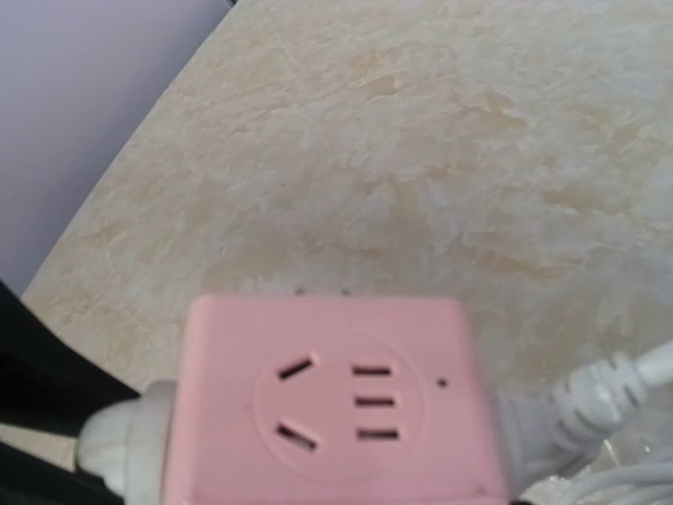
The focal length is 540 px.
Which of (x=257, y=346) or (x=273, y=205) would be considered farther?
(x=273, y=205)

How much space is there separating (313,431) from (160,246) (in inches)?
16.59

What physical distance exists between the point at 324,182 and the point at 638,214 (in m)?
0.23

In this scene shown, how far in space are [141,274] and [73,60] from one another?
1.031 feet

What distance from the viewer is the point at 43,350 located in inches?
4.53

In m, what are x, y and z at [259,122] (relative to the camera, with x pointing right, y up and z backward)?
(-0.069, 0.125, -0.506)

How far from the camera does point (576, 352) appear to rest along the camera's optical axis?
0.851 feet

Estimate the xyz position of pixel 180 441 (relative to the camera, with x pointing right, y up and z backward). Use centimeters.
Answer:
(-2.6, -3.2, -8.7)

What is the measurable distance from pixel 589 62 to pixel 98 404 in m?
0.38

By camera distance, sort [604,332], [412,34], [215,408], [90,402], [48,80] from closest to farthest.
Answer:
[215,408]
[90,402]
[604,332]
[412,34]
[48,80]

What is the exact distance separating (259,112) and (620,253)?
36.2 centimetres

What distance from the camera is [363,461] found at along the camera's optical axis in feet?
0.28

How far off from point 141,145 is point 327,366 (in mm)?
572

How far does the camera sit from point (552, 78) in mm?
361

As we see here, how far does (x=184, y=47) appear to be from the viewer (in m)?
0.71

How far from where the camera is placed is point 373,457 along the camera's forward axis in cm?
8.7

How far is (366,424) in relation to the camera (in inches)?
3.56

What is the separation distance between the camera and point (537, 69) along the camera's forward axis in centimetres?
37.2

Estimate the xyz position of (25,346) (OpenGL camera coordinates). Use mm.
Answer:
(-71, -22, -113)

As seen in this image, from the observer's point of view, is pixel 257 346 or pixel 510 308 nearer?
pixel 257 346

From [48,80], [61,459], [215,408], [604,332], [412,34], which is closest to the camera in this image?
[215,408]

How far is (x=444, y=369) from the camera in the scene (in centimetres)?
9.8
